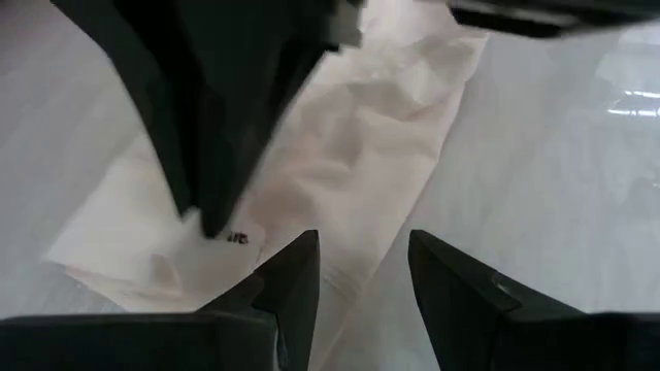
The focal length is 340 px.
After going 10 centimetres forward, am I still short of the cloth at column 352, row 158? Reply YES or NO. NO.
